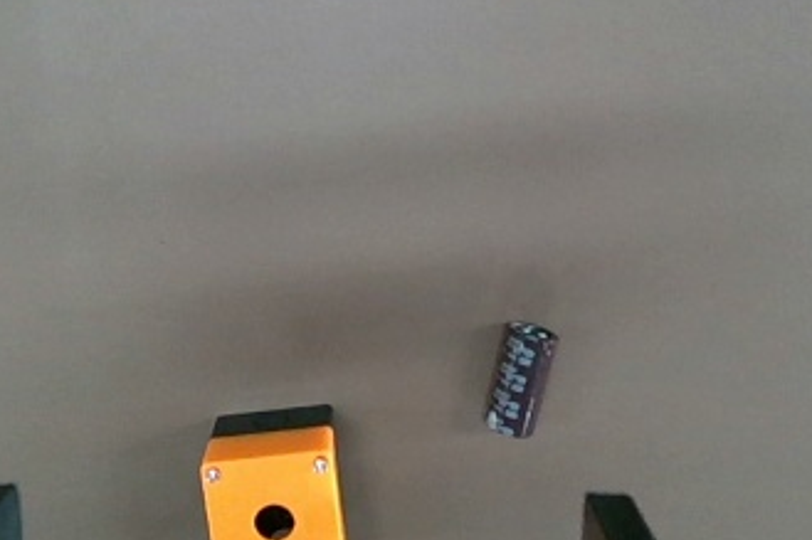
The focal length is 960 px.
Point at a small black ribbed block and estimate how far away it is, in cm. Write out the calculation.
Pixel: (524, 380)
Opposite edges: (506, 434), (533, 324)
Size in the image = sqrt((533 - 506)^2 + (434 - 324)^2) = 113 px
True size: about 6.7 cm
Depth = focal length * true size / size in the image = 960 * 6.7 / 113 = 56.9 cm
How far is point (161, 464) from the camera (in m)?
0.577
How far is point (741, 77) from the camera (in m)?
0.549
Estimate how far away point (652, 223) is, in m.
0.562
